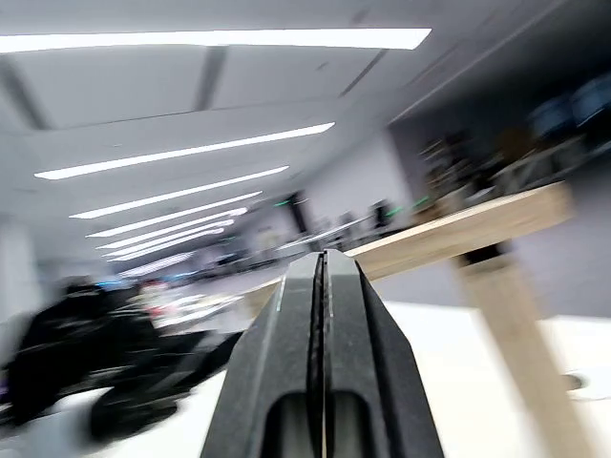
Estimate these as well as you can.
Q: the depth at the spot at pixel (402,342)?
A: 6.3 cm
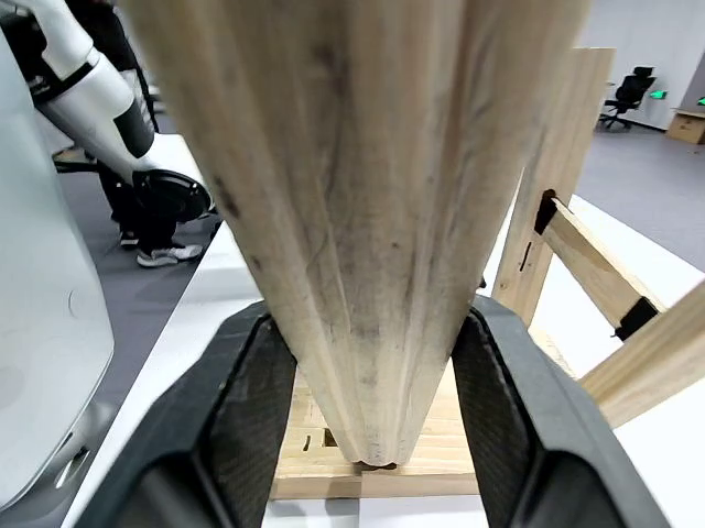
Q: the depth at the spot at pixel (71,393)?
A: 22.0 cm
